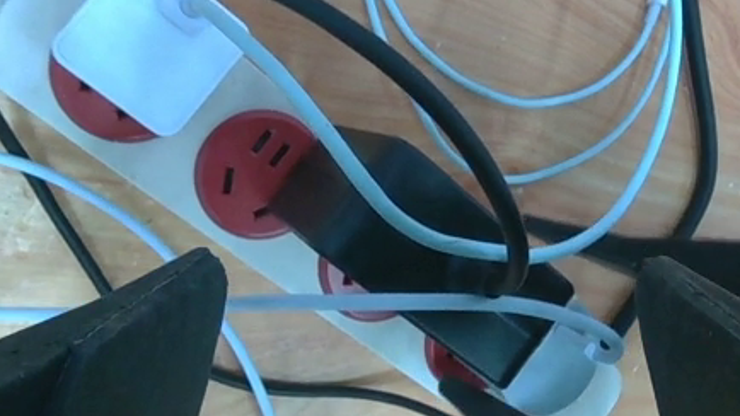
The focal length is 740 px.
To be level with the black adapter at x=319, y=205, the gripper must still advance 21mm.
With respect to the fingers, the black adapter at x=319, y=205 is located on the left.
